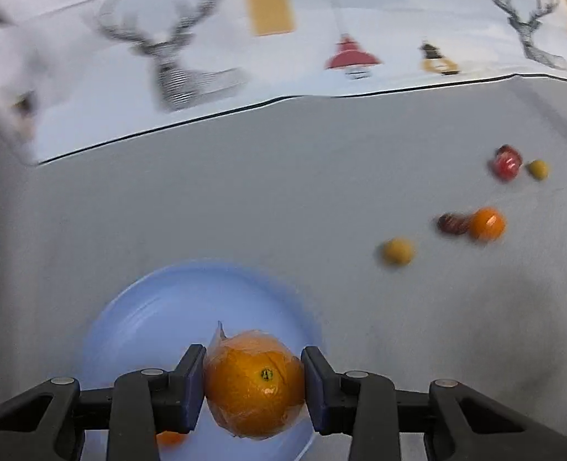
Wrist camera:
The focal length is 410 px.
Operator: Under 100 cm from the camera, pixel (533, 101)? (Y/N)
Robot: Y
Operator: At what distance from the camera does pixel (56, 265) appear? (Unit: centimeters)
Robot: Its depth is about 37.4 cm.
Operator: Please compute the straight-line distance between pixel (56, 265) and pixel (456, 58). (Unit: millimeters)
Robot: I get 619 mm.
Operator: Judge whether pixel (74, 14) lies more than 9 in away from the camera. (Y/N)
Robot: Y
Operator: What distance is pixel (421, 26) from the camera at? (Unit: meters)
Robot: I'd say 0.568 m.
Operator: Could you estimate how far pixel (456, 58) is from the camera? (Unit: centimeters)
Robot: 56.5 cm or so.
